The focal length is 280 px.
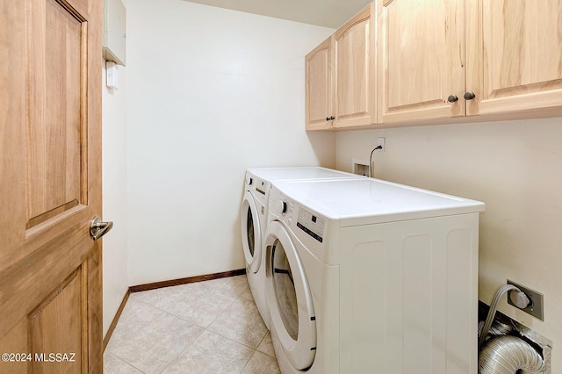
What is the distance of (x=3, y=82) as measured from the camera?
53cm

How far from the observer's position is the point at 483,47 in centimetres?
100

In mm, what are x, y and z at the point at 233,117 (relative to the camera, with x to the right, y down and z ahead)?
(-416, -607, 2395)

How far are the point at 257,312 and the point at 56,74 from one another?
175 cm

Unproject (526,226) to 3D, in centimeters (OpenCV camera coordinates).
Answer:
(102, 16, 115)

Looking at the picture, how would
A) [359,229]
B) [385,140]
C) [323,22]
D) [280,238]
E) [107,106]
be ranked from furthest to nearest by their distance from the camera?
[323,22] → [385,140] → [107,106] → [280,238] → [359,229]

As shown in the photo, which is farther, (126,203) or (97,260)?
(126,203)

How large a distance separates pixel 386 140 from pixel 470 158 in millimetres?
680

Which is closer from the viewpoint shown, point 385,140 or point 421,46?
point 421,46

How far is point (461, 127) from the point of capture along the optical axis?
1.41 meters

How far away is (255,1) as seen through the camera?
217cm

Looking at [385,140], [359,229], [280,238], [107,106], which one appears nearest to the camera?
[359,229]

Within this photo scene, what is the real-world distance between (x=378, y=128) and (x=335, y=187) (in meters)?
0.82

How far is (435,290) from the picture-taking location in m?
1.02

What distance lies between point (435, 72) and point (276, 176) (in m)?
1.10

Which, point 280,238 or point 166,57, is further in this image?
point 166,57

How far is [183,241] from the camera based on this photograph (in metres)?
2.35

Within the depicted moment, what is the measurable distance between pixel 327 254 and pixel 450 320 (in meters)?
0.61

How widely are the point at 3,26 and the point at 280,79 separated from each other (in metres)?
2.17

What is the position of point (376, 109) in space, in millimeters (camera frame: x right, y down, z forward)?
(551, -449, 1591)

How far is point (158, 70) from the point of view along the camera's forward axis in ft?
7.08

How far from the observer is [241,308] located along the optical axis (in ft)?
6.51

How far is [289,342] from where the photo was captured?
3.87 ft
